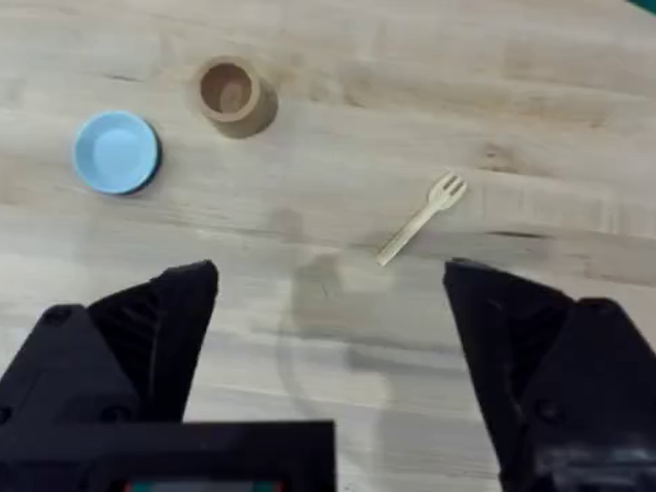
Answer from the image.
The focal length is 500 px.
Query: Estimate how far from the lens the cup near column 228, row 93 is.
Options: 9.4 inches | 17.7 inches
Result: 17.7 inches
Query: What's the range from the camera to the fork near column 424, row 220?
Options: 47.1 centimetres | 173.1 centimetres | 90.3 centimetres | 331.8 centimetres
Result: 47.1 centimetres
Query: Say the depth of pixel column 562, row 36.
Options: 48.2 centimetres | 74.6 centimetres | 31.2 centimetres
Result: 48.2 centimetres
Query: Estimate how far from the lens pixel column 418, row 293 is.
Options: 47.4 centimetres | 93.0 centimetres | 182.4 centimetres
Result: 47.4 centimetres
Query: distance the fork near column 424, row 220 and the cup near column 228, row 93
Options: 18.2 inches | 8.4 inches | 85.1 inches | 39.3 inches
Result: 8.4 inches
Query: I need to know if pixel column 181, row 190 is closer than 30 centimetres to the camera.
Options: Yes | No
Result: No
